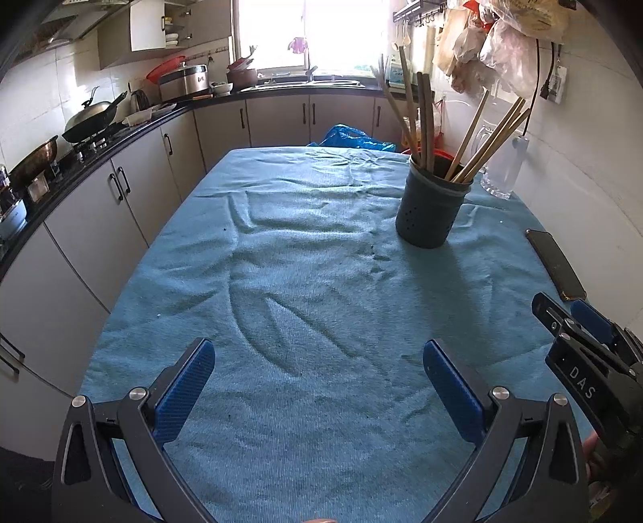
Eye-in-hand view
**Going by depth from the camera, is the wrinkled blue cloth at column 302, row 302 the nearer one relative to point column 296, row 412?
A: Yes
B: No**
B

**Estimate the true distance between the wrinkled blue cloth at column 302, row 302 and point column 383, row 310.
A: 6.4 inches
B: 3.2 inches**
B

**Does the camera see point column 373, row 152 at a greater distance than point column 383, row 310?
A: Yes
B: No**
A

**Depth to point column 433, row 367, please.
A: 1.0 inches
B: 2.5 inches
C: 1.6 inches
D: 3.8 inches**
D

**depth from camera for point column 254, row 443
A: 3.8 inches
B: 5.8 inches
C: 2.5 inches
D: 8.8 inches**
B

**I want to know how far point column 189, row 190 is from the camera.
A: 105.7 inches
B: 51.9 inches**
B

